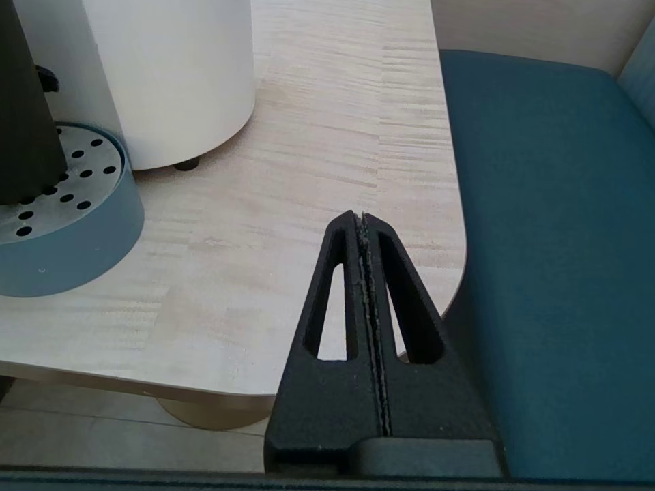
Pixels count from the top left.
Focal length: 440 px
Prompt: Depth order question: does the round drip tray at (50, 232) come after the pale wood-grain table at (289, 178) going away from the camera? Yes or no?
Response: no

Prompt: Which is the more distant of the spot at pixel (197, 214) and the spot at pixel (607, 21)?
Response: the spot at pixel (607, 21)

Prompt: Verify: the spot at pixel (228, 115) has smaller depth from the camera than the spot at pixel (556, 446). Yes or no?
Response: yes

